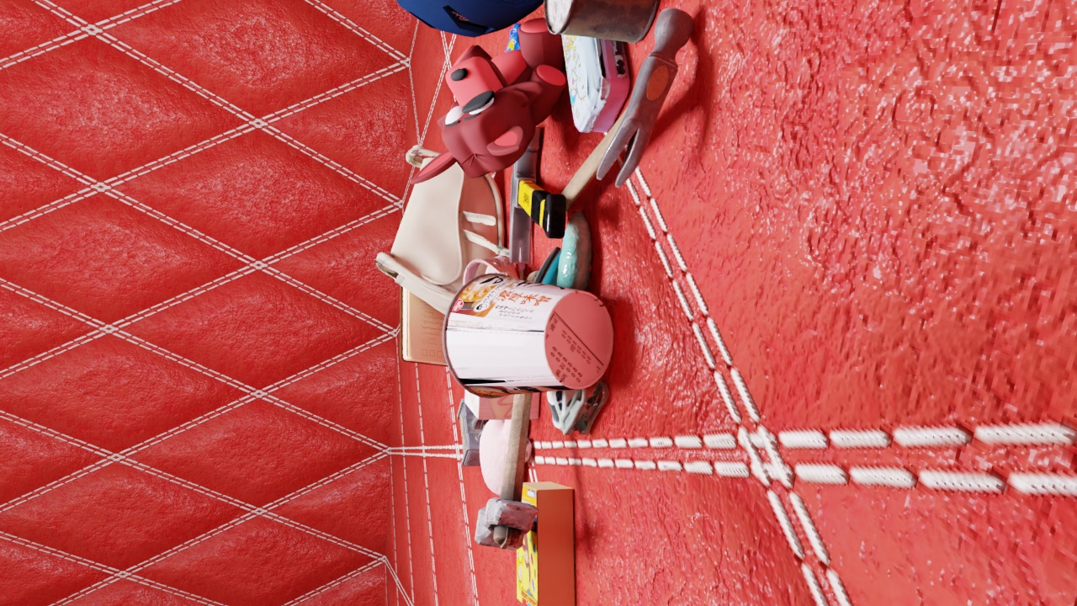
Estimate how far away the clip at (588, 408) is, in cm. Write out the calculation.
Edge pixels: (609, 390), (565, 434)
Physical span across the view ≈ 6.0 cm
Apparent span = √((609 − 565)² + (434 − 390)²) = 62 px
Focal length ≈ 770 px
Depth = focal length × physical span ÷ apparent span = 770 × 6.0 ÷ 62 = 74.5 cm
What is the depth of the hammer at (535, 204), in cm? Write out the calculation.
Edge pixels: (533, 137), (529, 262)
Physical span across the view ≈ 13.7 cm
Apparent span = √((533 − 529)² + (262 − 137)²) = 125 px
Depth = focal length × physical span ÷ apparent span = 770 × 13.7 ÷ 125 = 84.4 cm
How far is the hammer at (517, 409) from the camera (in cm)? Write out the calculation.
Edge pixels: (478, 261), (506, 544)
Physical span across the view ≈ 30.5 cm
Apparent span = √((506 − 478)² + (544 − 261)²) = 284 px
Depth = focal length × physical span ÷ apparent span = 770 × 30.5 ÷ 284 = 82.7 cm
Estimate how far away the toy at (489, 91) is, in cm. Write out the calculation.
Edge pixels: (536, 18), (426, 181)
Physical span across the view ≈ 21.4 cm
Apparent span = √((536 − 426)² + (181 − 18)²) = 197 px
Depth = focal length × physical span ÷ apparent span = 770 × 21.4 ÷ 197 = 83.6 cm
